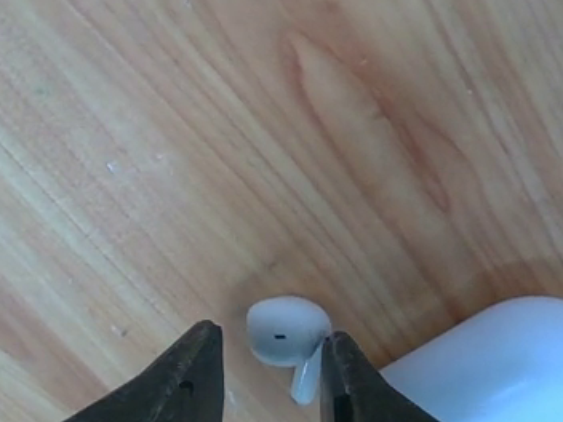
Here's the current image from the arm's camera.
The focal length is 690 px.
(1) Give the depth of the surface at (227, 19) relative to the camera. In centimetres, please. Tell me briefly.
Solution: 12.6 cm.
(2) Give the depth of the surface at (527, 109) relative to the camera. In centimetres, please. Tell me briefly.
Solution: 13.2 cm.
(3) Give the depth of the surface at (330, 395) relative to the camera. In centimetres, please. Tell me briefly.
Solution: 10.7 cm.
